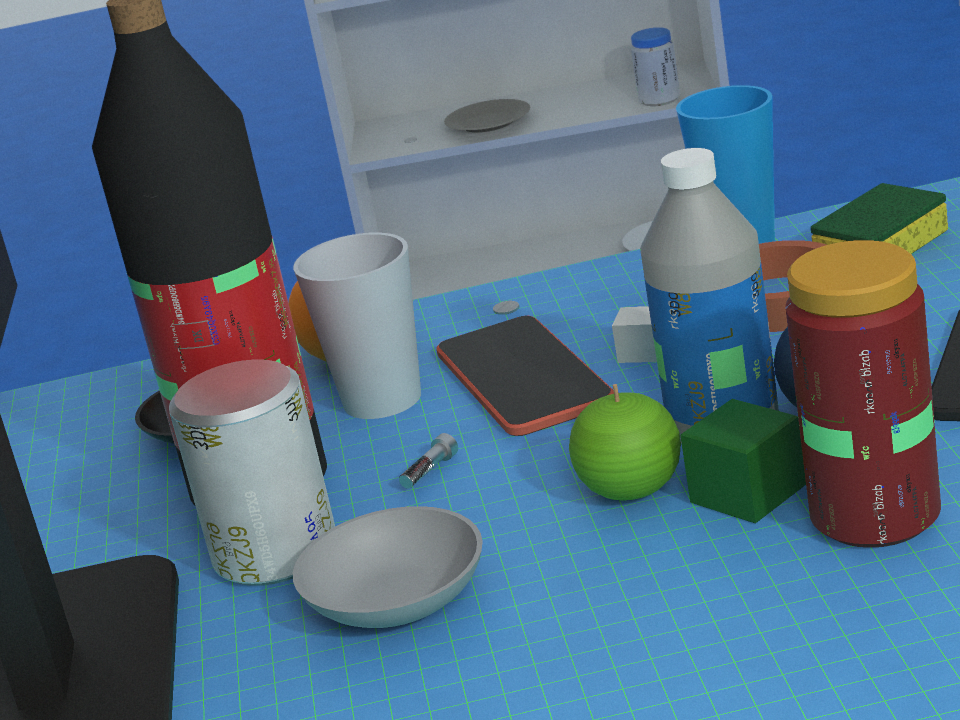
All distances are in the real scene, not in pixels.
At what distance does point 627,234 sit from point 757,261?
2.17 meters

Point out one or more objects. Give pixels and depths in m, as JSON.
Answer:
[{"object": "can", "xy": [251, 468], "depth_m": 1.029}, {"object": "block", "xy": [634, 335], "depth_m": 1.226}]

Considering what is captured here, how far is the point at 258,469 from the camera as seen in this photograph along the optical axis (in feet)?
3.38

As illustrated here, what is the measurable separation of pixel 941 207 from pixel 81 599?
2.136 ft

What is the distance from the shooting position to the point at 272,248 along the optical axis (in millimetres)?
1111

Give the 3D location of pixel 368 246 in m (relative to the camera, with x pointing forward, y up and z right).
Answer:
(1.238, 0.075, -0.073)

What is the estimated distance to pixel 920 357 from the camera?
3.117 ft

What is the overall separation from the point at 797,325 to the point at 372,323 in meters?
0.33

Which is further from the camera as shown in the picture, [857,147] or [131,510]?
[857,147]

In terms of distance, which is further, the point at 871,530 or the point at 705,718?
the point at 871,530

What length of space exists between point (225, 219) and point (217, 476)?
0.486 feet

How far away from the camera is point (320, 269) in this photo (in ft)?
4.05

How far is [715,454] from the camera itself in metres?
1.03

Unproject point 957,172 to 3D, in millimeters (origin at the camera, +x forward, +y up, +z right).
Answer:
(3306, 329, 837)

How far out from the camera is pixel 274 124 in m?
4.25

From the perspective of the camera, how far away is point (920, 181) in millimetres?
3299

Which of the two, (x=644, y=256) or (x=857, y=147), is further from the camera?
(x=857, y=147)

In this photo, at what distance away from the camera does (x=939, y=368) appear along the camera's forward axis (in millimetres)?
1138
